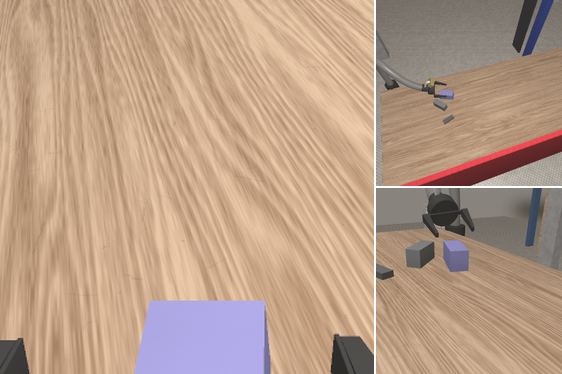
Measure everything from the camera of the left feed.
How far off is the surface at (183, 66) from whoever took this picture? 0.440 m or so.
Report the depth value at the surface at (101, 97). It's 0.423 m away.
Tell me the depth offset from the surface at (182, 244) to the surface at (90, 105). 0.130 m more distance.
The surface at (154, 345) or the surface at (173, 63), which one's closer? I'd say the surface at (154, 345).
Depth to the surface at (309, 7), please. Somewhere near 0.489 m.
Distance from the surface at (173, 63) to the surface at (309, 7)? That's roughly 0.153 m.
